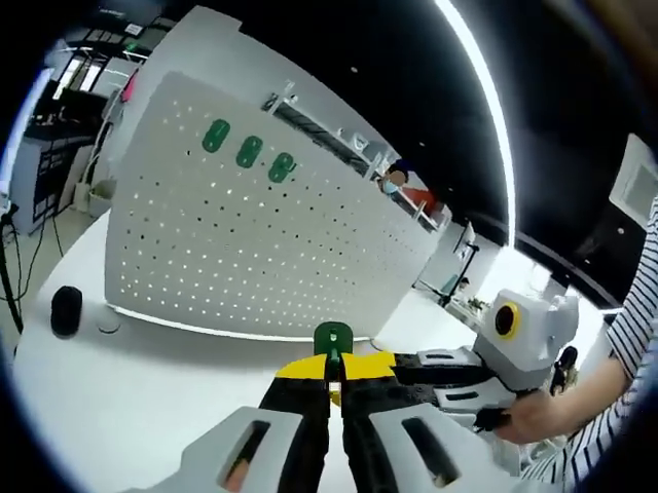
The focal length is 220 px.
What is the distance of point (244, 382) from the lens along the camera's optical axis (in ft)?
0.94

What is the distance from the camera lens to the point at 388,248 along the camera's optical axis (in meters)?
0.48

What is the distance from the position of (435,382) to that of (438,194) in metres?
5.02

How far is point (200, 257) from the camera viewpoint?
27.9 cm

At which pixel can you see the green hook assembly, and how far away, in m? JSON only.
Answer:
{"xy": [332, 338], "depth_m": 0.124}

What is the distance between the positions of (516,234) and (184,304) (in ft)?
17.58

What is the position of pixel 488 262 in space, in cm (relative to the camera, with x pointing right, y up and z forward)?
(394.4, -22.7, 439.5)

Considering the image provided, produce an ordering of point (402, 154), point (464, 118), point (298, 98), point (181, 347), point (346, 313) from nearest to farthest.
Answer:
point (181, 347) < point (346, 313) < point (464, 118) < point (298, 98) < point (402, 154)

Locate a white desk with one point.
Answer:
(124, 411)

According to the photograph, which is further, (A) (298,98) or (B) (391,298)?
(A) (298,98)

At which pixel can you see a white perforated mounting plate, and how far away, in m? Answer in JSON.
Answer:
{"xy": [236, 257], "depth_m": 0.311}

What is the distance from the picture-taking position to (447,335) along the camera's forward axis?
3.608 ft

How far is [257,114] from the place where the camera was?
0.23 metres

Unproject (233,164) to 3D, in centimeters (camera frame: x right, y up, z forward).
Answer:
(-12.7, 11.6, 24.9)

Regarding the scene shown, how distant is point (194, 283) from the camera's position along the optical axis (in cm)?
29.0

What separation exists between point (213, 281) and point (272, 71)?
114.19 inches

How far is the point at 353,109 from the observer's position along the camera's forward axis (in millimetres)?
2768

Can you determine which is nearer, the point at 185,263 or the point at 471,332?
the point at 185,263

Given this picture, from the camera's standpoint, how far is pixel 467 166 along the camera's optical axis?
2762 millimetres

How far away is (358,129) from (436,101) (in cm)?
140.7
